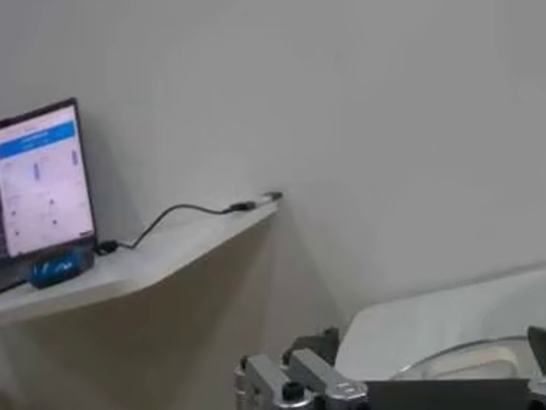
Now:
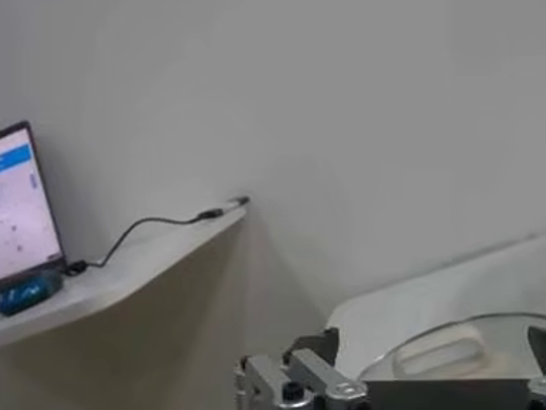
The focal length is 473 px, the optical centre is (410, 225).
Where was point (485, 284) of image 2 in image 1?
[515, 304]
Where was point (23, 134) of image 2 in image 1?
[70, 110]
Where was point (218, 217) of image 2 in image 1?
[250, 210]
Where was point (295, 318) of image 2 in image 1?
[316, 319]
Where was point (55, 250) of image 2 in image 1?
[88, 227]
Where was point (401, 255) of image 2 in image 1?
[430, 266]
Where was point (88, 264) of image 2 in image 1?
[118, 244]
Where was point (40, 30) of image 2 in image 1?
[98, 12]
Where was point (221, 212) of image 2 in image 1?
[253, 206]
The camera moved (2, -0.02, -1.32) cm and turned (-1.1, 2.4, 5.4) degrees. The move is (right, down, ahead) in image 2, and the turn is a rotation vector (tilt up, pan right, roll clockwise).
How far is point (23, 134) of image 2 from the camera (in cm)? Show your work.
In image 1: (70, 110)
Lens distortion: small
Corrected for the turn = (70, 110) rotated by (1.1, -2.4, -5.4) degrees = (27, 131)
Shift in x = 27 - 23 = 4 px, too small to triangulate
Estimated depth ≈ 74.7 cm
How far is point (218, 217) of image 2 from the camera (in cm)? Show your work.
In image 1: (250, 210)
Lens distortion: small
Corrected for the turn = (250, 210) rotated by (1.1, -2.4, -5.4) degrees = (226, 217)
Shift in x = 226 - 218 = 8 px, too small to triangulate
Estimated depth ≈ 70.1 cm
